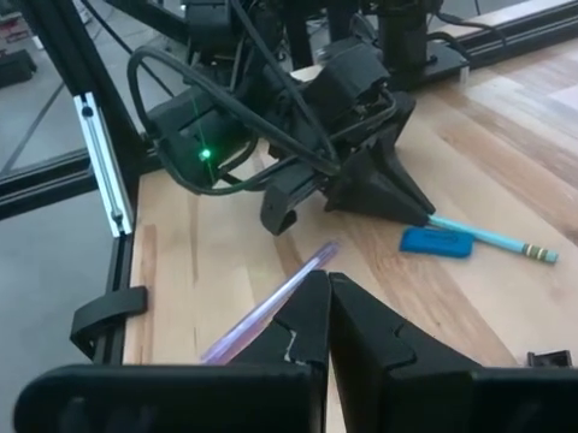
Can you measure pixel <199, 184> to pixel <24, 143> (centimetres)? 300.0
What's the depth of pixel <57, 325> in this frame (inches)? 58.1
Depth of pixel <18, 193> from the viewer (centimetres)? 45.5
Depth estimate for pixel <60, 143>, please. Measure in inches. 100.4
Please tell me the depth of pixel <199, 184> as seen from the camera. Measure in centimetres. 30.6
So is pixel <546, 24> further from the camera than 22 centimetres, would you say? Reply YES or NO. YES
